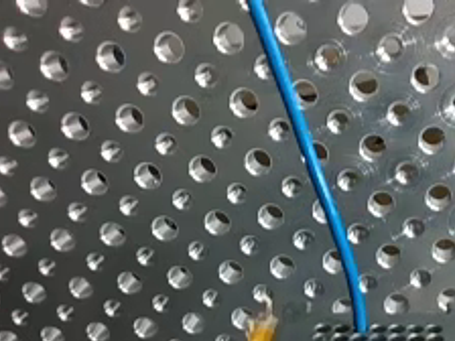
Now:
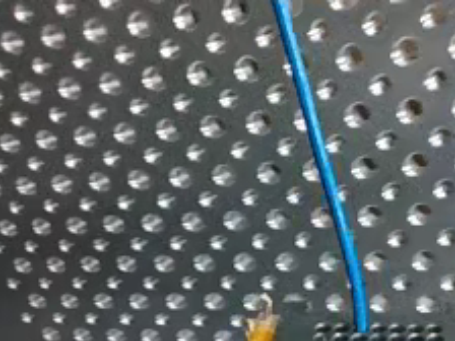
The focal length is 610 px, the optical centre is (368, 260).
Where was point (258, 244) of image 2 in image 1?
[112, 311]
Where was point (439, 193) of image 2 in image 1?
[300, 244]
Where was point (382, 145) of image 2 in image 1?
[235, 198]
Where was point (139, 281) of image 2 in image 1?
out of view
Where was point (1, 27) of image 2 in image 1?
out of view
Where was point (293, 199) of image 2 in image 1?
[145, 260]
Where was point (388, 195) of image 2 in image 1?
[247, 250]
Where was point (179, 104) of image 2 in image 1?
[5, 166]
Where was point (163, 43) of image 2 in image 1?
out of view
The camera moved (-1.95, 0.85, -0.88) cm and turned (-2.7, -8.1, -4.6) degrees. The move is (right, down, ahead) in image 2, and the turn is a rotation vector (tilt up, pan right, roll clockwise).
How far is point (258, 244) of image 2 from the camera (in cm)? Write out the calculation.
Match in image 1: (112, 311)
Lens distortion: small
Corrected for the turn = (112, 311) rotated by (2.7, 8.1, 4.6) degrees = (207, 264)
Shift in x = 207 − 258 = -51 px
Pixels from centre = 207 − 368 = -161 px
Depth = (focal length × move right − pixels from centre × move ahead) / shift = (610 × (-1.95) − (-161) × (-0.88)) / (-51) = (-1189.5 − 141.68) / (-51) = -1331.18 / (-51) = 26.1 cm
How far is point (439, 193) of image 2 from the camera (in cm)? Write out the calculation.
Match in image 1: (300, 244)
Lens distortion: small
Corrected for the turn = (300, 244) rotated by (2.7, 8.1, 4.6) degrees = (389, 213)
Shift in x = 389 − 439 = -50 px
Pixels from centre = 389 − 368 = 21 px
Depth = (focal length × move right − pixels from centre × move ahead) / shift = (610 × (-1.95) − 21 × (-0.88)) / (-50) = (-1189.5 − (-18.48)) / (-50) = -1171.02 / (-50) = 23.4 cm
